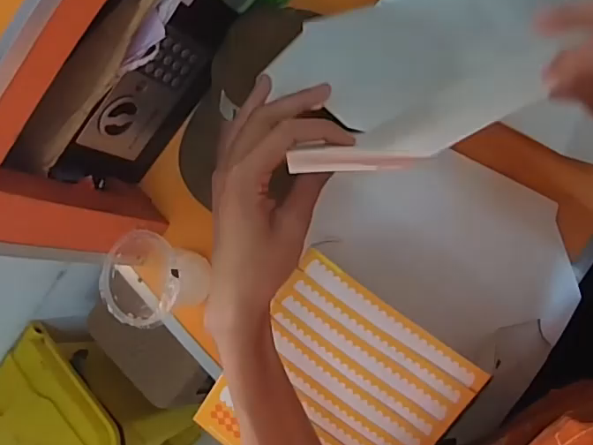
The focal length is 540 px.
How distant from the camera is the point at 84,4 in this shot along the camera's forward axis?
0.327 m

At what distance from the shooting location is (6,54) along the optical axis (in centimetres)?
30.6

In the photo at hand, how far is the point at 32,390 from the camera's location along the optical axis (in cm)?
107.0

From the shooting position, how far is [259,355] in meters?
0.318

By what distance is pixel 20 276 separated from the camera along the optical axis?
3.316 feet

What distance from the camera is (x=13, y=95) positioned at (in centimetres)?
32.7

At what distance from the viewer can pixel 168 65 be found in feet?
1.709

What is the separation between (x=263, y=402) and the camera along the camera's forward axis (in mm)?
323

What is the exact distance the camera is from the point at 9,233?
41.1 cm
